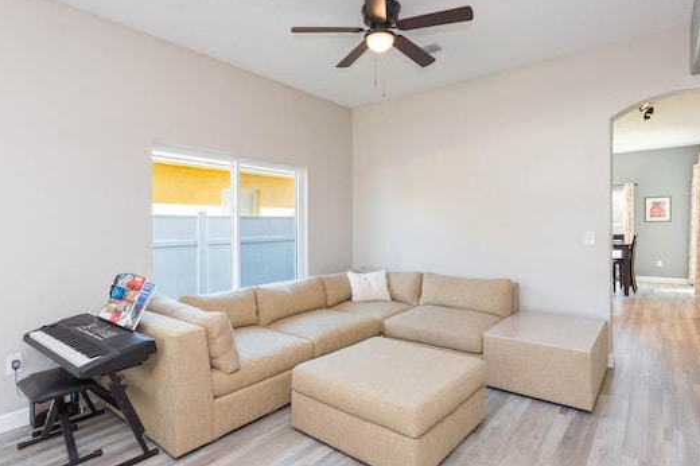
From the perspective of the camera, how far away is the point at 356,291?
4.48m

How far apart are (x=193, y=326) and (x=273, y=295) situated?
1377 millimetres

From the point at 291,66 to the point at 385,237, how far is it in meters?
2.30

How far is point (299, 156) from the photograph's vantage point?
4583mm

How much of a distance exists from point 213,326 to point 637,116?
6349 millimetres

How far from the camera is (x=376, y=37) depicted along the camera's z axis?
2.58m

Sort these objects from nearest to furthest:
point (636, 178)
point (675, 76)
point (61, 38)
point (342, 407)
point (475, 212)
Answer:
point (342, 407), point (61, 38), point (675, 76), point (475, 212), point (636, 178)

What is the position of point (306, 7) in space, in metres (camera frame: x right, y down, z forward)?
(-0.32, -1.60, 2.83)

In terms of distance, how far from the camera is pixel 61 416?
225 centimetres

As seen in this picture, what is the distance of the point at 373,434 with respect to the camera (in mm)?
2138

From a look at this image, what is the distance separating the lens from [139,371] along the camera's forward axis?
7.95 ft

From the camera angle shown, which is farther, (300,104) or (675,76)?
(300,104)

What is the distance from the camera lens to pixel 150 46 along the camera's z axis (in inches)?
126

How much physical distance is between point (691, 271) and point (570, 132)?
6.19m

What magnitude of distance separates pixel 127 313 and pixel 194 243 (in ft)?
4.45

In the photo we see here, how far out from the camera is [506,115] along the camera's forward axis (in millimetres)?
4086

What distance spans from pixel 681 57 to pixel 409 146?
250 cm

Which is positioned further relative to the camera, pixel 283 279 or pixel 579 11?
pixel 283 279

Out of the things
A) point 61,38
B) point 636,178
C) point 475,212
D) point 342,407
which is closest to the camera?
point 342,407

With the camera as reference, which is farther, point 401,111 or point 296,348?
point 401,111

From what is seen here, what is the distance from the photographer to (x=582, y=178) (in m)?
3.70

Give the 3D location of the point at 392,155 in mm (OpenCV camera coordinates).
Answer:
(521, -963, 4979)

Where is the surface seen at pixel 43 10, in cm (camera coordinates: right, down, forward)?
(-207, -150, 263)
